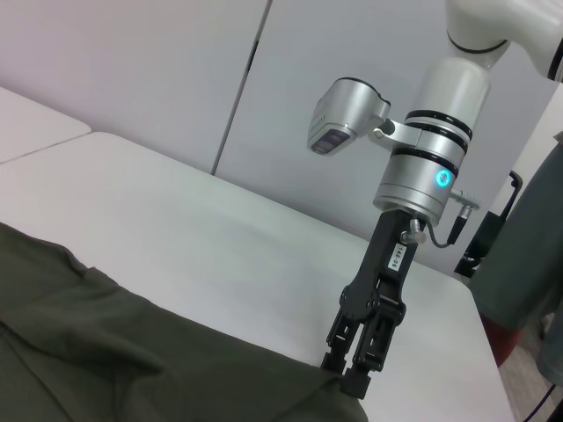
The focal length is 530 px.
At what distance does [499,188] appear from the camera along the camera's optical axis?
29.44 inches

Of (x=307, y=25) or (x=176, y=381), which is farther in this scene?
(x=307, y=25)

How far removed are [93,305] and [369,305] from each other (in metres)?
0.212

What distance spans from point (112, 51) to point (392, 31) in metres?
0.391

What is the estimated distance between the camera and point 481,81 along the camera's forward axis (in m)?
0.440

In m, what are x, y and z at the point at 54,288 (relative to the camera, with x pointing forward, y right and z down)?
(0.422, -0.172, 0.058)

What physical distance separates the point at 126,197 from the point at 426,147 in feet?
1.182

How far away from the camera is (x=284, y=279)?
1.926ft

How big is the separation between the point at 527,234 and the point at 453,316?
0.538 meters

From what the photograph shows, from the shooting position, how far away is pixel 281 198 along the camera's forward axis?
0.799 m

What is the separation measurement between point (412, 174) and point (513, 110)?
0.372 meters

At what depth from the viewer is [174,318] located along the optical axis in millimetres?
437

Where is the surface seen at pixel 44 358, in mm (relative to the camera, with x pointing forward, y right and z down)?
(357, -152, 95)

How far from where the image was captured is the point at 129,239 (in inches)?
21.55

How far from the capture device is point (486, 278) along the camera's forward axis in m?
1.204

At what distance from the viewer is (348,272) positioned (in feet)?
2.168

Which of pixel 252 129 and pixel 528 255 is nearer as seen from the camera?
pixel 252 129

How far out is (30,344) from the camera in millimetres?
363

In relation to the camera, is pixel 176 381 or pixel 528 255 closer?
pixel 176 381

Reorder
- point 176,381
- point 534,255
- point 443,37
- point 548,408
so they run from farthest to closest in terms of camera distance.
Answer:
point 548,408
point 534,255
point 443,37
point 176,381

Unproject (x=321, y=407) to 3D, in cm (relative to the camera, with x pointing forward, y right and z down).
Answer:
(40.4, 3.4, 14.5)

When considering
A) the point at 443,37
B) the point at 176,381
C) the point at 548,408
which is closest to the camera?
the point at 176,381

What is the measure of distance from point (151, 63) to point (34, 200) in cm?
30.1
